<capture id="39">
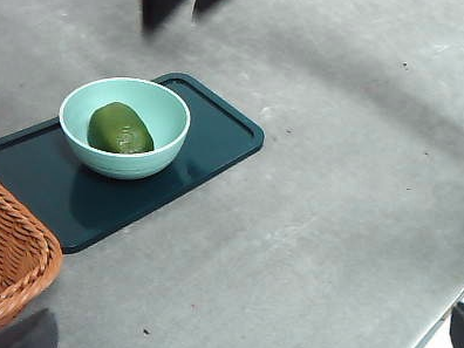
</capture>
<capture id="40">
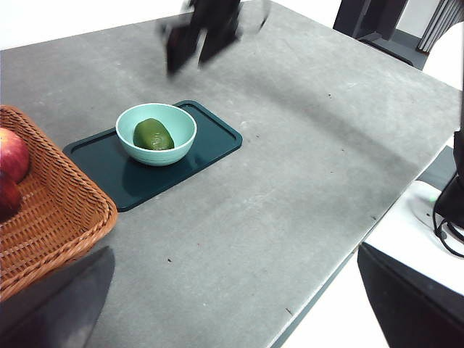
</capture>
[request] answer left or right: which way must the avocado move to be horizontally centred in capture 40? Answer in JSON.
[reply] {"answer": "right"}
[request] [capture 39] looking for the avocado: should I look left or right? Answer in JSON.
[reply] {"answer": "left"}
